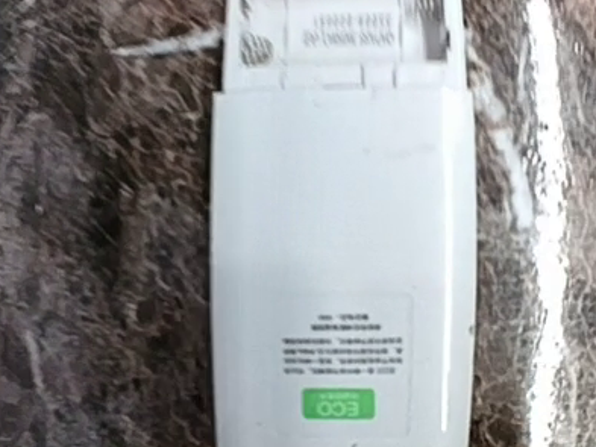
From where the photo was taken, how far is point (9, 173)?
134 mm

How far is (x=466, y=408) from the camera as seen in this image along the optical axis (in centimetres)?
9.8

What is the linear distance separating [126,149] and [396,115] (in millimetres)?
69

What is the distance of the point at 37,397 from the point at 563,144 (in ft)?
0.509

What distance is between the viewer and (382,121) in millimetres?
102

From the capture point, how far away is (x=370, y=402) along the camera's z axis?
0.327ft

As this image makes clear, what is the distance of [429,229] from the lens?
0.327 ft

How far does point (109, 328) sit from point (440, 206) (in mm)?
87

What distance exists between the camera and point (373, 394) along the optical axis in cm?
10.0

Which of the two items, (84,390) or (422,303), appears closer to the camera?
(422,303)

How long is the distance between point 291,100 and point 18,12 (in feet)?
0.322

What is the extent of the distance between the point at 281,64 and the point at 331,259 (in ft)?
0.143

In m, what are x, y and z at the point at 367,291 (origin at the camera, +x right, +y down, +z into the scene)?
(0.014, 0.013, 0.101)

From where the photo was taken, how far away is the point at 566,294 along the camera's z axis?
0.364 feet

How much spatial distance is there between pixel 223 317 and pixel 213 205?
0.023 m

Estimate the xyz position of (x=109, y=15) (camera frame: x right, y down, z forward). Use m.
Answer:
(-0.052, -0.057, 0.130)

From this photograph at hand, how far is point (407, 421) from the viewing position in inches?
3.88

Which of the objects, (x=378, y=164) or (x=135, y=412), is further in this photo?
(x=135, y=412)

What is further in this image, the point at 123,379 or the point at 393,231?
the point at 123,379

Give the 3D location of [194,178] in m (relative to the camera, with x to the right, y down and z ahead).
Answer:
(-0.025, -0.011, 0.125)

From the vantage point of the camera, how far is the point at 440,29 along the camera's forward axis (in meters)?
0.107
